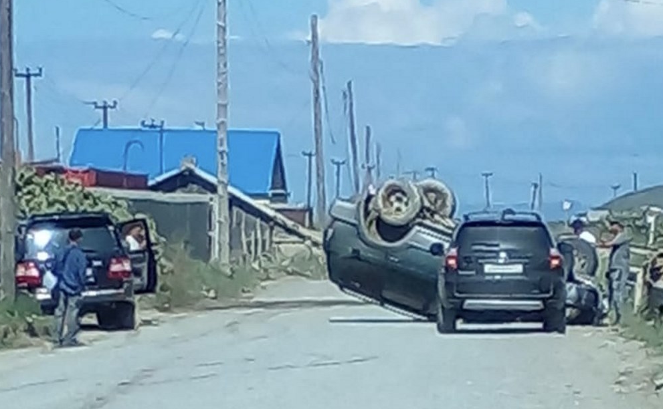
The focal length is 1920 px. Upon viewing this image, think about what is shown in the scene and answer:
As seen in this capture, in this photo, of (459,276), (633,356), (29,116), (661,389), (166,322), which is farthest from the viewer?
(29,116)

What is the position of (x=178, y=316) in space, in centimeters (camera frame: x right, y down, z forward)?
(-294, 216, 3715)

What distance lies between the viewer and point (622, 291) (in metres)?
30.7

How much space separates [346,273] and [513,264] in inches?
196

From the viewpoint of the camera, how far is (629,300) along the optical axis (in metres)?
32.1

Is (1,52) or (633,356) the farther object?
(1,52)

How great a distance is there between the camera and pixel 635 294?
102ft

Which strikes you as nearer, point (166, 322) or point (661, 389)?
point (661, 389)

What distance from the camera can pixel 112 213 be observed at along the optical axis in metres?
41.4

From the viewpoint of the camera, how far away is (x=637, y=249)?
60.0 m

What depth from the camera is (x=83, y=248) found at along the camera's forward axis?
2900cm

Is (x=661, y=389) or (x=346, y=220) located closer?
(x=661, y=389)

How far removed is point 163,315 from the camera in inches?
1469

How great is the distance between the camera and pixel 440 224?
31.5 m

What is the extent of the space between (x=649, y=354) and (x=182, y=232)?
32.3m

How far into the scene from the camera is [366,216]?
31497 mm

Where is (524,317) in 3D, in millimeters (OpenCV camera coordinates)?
(2838, 1670, 28272)

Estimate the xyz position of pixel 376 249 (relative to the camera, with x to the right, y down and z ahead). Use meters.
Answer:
(0.73, 0.73, 31.08)

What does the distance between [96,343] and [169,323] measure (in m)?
6.76

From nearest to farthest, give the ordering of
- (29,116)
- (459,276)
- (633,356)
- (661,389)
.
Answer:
(661,389)
(633,356)
(459,276)
(29,116)

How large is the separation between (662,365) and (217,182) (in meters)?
31.4

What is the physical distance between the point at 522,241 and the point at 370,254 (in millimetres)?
4243

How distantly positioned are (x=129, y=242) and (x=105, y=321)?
194 cm
